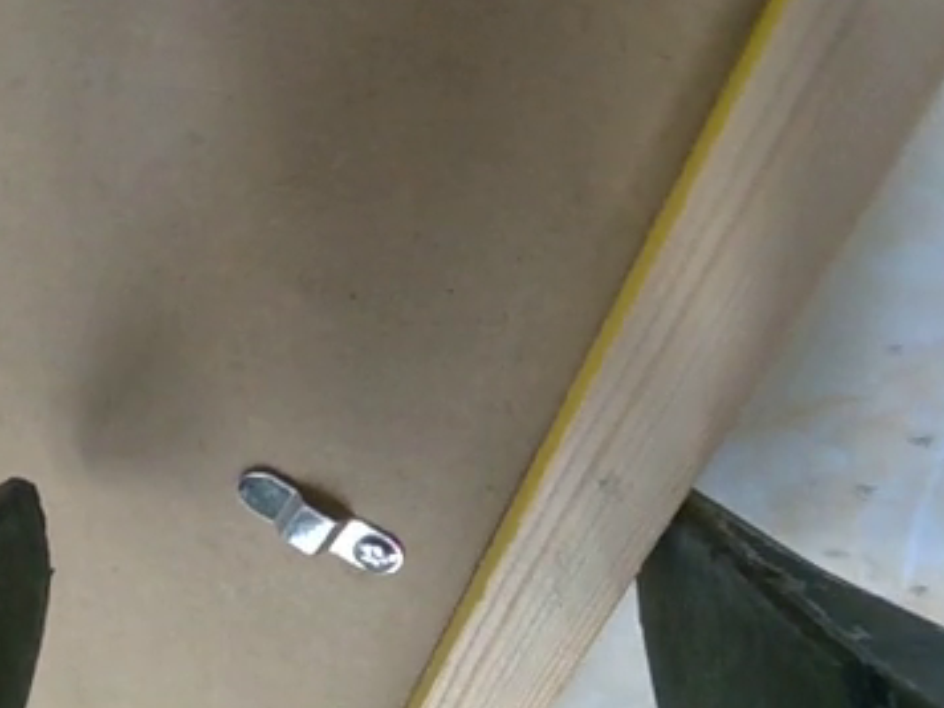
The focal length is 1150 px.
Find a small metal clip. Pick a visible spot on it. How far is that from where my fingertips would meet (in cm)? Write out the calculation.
Where the fingertips would meet: at (339, 498), depth ≈ 14.9 cm
Small metal clip: at (332, 536), depth ≈ 16.2 cm
Ahead = object depth - fingertip depth = 16.2 - 14.9 = 1.3 cm
Right of the fingertips ≈ -0.1 cm
Down from the fingertips ≈ 0.7 cm
Straight-line distance = sqrt(ahead^2 + right^2 + down^2) = sqrt(1.3^2 + (-0.1)^2 + 0.7^2) = 1.5 cm
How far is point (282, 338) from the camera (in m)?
0.146
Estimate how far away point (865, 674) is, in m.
0.084
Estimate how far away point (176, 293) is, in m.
0.146
